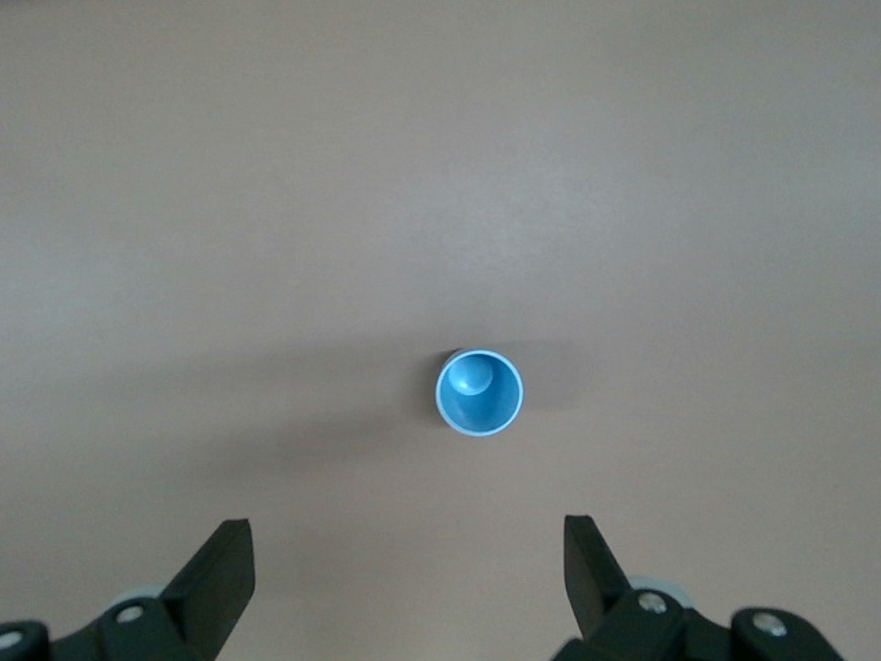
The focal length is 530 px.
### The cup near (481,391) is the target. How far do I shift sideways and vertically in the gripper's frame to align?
5.6 cm right / 5.4 cm down

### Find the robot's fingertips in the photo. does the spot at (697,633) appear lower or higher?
Lower

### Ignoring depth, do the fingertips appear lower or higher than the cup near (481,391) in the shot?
Lower

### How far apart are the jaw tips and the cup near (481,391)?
About 42.8 cm

